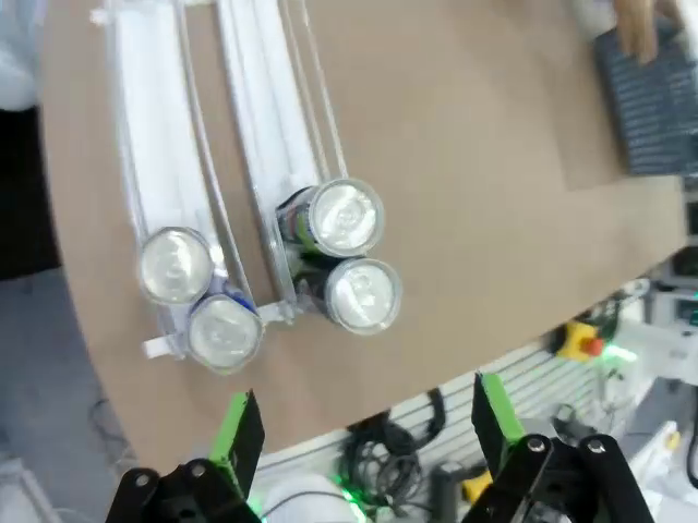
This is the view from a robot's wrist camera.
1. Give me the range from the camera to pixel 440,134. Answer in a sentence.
Pixel 440,134 sits about 46.6 cm away.
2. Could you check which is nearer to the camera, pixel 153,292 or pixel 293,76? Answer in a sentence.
The nearer one is pixel 153,292.
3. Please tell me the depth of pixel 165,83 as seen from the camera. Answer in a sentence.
I'd say 34.5 cm.
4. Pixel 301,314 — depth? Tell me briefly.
Roughly 41.6 cm.
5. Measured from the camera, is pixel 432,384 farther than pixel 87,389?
nope
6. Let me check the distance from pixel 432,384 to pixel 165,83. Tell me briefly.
roughly 46.6 cm
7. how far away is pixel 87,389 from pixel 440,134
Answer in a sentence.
The distance is about 130.5 cm.
